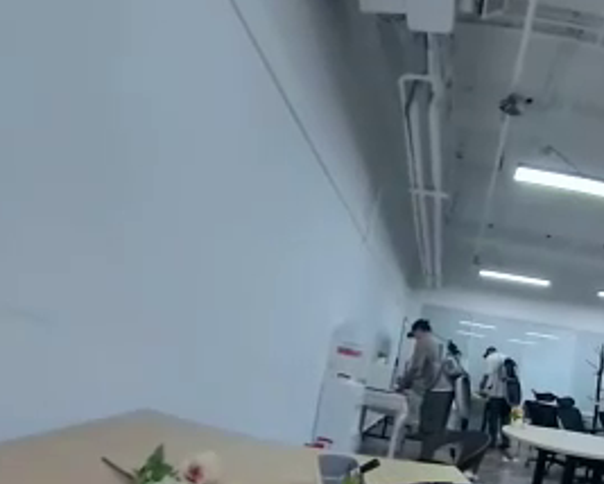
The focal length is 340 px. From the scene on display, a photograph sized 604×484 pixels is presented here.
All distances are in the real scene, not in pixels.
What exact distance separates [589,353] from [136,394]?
5076 millimetres

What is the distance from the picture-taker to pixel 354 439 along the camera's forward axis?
8.491ft

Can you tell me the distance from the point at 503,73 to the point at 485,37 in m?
0.428

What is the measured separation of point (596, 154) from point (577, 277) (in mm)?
2087

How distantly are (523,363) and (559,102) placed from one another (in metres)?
3.296

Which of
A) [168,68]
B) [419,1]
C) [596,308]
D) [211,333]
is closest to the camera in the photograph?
[168,68]

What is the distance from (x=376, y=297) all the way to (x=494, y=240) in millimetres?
2290

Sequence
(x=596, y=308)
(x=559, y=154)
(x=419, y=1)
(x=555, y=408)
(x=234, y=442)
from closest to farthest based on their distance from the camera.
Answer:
(x=234, y=442), (x=419, y=1), (x=555, y=408), (x=559, y=154), (x=596, y=308)

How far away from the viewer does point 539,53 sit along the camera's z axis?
231.9 cm

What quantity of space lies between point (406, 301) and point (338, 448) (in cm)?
271.1

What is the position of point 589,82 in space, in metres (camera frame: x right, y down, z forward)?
(2.325, -1.574, 2.258)

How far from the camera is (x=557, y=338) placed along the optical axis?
3.666m

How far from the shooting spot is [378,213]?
142.28 inches

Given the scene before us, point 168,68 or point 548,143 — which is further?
point 548,143

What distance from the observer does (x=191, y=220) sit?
129.6 centimetres

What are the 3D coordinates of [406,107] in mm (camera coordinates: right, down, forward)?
(696, -1004, 2417)

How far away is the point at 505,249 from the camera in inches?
179.74

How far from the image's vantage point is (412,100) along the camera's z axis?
7.769ft

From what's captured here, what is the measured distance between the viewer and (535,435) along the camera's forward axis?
61.77 inches

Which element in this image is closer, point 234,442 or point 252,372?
point 234,442

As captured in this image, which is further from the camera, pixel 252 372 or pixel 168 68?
pixel 252 372

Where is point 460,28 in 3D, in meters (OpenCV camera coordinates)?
(1.130, -1.810, 2.467)

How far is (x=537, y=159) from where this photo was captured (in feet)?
10.962
